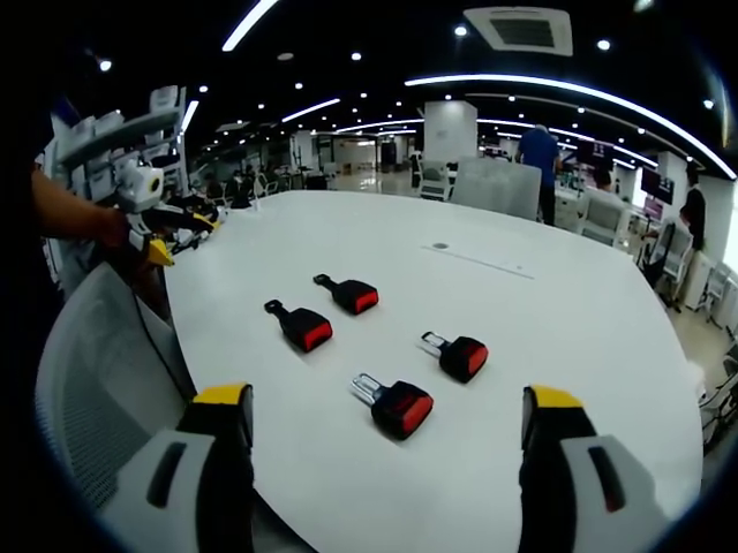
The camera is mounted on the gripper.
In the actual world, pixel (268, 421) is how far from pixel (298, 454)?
0.05 metres

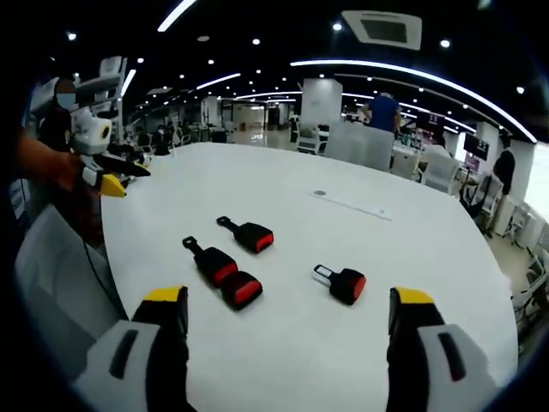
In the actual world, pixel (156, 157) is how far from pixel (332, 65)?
4.96 metres

